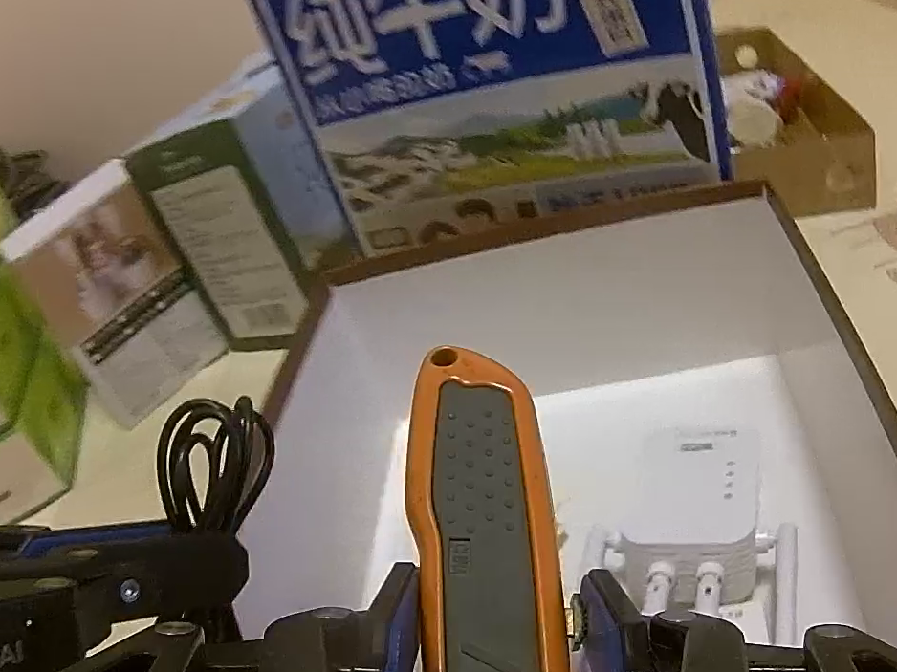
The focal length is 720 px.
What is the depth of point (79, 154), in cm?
106.1
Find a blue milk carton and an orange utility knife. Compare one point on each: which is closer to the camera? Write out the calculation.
Blue milk carton: pixel (501, 59), depth ≈ 32.4 cm
Orange utility knife: pixel (480, 495), depth ≈ 14.3 cm
Comparison: 14.3 < 32.4
Closer to the camera: orange utility knife
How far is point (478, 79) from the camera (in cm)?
33.3
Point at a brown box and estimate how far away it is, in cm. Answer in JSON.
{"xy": [820, 163], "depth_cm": 47.3}
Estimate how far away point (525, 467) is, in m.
0.148
